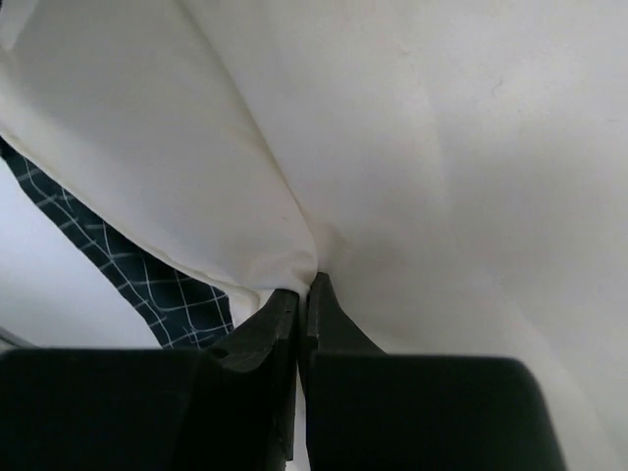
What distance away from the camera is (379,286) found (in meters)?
0.166

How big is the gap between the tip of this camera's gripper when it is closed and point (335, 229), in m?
0.027

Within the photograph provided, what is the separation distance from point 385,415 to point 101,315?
27.6cm

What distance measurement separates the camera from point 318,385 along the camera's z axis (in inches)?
1.29

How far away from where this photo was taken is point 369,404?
3.2 cm

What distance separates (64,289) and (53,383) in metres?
0.273

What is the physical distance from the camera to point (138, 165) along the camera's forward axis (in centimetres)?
16.0

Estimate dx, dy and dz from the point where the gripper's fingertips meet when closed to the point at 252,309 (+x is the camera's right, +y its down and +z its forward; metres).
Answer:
(-0.023, 0.013, 0.010)

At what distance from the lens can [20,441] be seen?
0.030 m

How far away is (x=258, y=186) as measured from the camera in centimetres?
15.8

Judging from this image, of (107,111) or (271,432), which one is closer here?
(271,432)

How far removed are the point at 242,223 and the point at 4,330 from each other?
0.796 ft

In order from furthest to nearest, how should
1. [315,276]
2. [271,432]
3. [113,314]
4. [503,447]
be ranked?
1. [113,314]
2. [315,276]
3. [271,432]
4. [503,447]

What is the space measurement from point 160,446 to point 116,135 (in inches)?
6.18

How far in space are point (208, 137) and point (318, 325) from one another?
0.099 m

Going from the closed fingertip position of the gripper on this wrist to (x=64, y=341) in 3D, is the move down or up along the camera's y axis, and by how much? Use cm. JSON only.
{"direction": "down", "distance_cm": 5.8}

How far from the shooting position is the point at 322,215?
0.162 meters

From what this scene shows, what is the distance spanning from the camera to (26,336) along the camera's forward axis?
274 mm

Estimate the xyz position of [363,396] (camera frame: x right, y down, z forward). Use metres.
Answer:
(0.003, 0.014, 0.032)

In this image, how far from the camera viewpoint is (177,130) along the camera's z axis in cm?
15.5

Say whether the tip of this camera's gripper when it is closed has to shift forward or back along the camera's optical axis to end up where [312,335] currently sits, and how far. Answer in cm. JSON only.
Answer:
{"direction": "back", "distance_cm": 6.1}

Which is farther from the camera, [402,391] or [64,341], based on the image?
[64,341]

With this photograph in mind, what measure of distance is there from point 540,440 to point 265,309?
0.269ft

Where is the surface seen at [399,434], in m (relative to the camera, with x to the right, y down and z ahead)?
(0.006, 0.016, 0.030)

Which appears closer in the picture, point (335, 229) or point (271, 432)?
point (271, 432)

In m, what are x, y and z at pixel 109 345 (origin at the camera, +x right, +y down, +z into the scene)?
(-0.146, 0.077, 0.260)

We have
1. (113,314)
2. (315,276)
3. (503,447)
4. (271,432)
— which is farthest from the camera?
(113,314)
